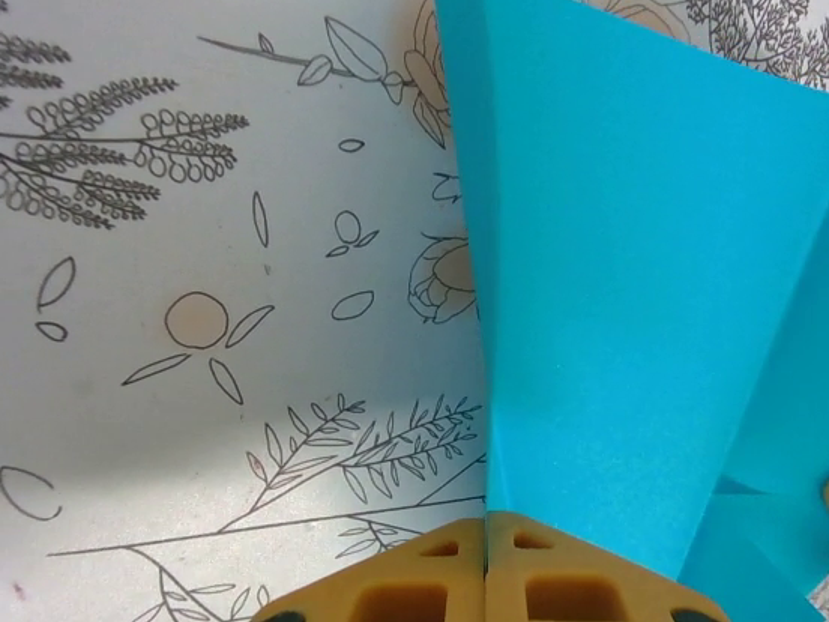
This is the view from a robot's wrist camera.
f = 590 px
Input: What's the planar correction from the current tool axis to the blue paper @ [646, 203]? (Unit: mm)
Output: 30 millimetres to the right; 45 millimetres up.
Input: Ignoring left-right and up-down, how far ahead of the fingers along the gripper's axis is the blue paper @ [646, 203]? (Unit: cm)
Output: About 4.1 centimetres.
